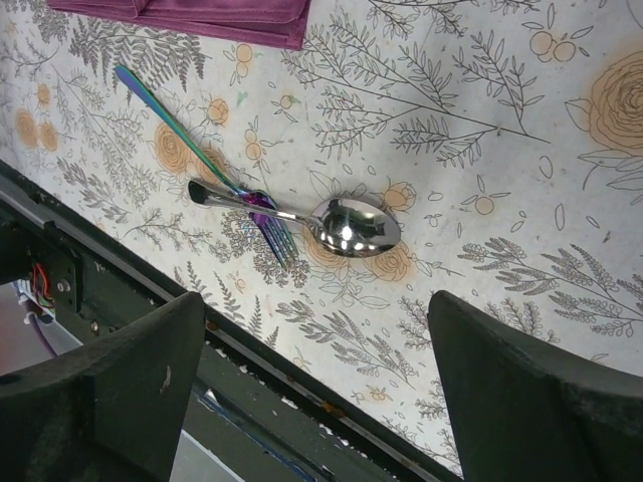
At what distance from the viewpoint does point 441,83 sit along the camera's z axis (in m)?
0.218

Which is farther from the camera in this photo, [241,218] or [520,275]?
[241,218]

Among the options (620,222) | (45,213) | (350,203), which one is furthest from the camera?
(45,213)

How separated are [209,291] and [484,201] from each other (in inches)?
8.97

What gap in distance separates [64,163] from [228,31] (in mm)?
243

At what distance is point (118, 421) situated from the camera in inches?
3.35

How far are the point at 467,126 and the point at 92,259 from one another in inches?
14.92

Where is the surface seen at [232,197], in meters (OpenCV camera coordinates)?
(-0.063, -0.031, 0.308)

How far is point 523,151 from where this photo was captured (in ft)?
0.678

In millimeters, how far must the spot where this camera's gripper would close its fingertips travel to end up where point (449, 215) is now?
115

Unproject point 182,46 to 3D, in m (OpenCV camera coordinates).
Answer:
(-0.096, -0.134, 0.299)

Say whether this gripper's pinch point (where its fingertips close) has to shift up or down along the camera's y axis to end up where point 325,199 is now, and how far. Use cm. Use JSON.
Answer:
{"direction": "up", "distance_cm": 4.6}

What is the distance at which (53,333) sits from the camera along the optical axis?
0.528 metres

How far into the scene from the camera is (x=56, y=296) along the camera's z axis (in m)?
0.485

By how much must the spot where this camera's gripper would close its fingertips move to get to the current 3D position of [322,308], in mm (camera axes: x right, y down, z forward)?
(2, 26, 148)

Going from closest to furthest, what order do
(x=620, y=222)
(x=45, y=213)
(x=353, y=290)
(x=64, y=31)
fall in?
(x=620, y=222), (x=353, y=290), (x=64, y=31), (x=45, y=213)

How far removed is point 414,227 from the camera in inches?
9.70

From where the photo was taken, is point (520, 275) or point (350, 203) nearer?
point (520, 275)

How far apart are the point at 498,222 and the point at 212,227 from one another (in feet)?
0.674

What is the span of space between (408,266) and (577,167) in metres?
0.100

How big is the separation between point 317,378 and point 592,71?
248mm

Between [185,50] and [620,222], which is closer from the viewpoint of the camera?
[620,222]

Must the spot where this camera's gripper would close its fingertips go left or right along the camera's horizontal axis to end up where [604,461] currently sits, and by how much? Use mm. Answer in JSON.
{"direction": "right", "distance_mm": 41}

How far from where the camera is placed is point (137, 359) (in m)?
0.094

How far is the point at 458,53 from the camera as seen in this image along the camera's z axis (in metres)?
0.210

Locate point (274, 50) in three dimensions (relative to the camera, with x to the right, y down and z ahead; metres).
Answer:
(-0.028, -0.115, 0.262)

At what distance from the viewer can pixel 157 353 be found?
0.105 metres
